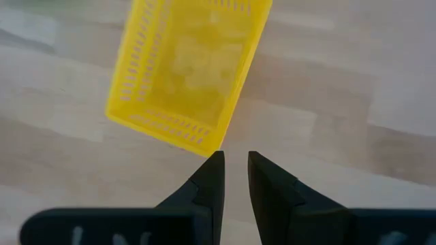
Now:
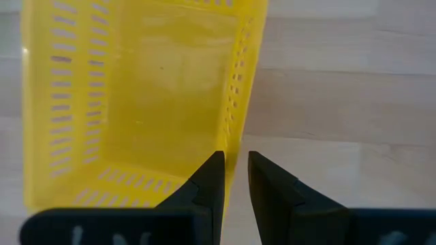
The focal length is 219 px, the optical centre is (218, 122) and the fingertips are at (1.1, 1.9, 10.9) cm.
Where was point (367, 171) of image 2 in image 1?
[317, 133]
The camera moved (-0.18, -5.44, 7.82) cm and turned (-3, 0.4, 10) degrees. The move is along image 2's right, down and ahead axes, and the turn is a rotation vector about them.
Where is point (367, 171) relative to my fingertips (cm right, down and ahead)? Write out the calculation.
Same point in image 1: (317, 133)
Lens distortion: small
With the camera's turn undone = (317, 133) rotated by (3, -0.4, -10) degrees = (315, 104)
Disparity in y = 104 − 171 = -67 px
Pixels from centre = 104 − 122 = -18 px
Depth = (focal length × move down − pixels from centre × move ahead) / disparity = (219 × (-5.44) − (-18) × 7.82) / (-67) = (-1191.36 − (-140.76)) / (-67) = -1050.6 / (-67) = 15.7 cm
Right of the camera ≈ 10.9 cm
Down from the camera ≈ 3.6 cm
From the fingertips = (right, down, depth) − fingertips = (10.9, 3.6, 15.7) − (1.1, 1.9, 10.9) = (9.8, 1.7, 4.8) cm
Between the fingers? no
